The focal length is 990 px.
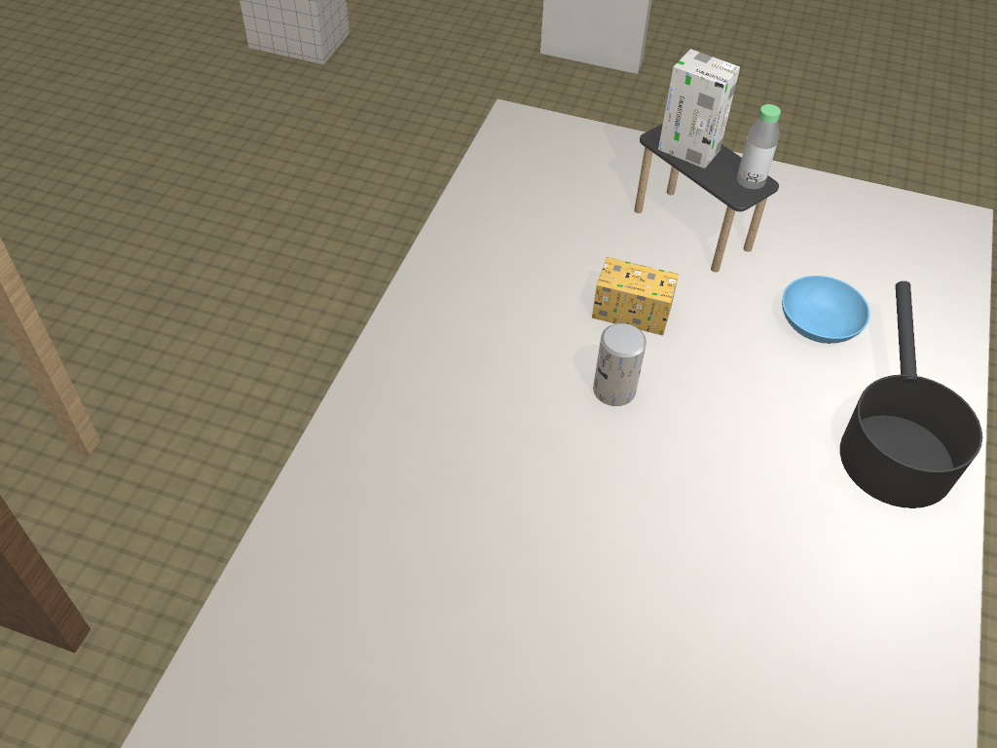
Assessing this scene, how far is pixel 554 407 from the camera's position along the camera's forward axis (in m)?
1.499

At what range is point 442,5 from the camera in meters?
3.435

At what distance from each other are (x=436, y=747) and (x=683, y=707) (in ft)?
0.996

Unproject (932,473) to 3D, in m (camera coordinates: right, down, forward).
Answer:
(0.583, 0.134, 1.329)

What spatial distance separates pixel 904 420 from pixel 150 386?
1666 millimetres

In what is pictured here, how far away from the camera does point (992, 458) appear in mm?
2263

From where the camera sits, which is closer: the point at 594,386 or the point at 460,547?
the point at 460,547

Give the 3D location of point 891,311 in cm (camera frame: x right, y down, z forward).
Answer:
(65.4, -10.5, 164.5)

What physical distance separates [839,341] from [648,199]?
45.4 centimetres

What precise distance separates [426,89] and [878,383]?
207.2cm

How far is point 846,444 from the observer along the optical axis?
4.686 ft

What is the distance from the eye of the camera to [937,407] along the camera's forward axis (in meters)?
1.449

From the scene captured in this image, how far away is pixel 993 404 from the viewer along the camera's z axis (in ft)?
7.753

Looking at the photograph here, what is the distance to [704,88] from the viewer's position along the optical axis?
152.7 centimetres

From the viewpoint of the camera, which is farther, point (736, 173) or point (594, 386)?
point (736, 173)

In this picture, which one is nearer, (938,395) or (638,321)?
(938,395)

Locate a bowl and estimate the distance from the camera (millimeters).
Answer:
[825, 309], 1638 millimeters

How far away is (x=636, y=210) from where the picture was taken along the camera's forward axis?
1.783m

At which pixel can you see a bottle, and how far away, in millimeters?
(759,148), 1538 millimeters
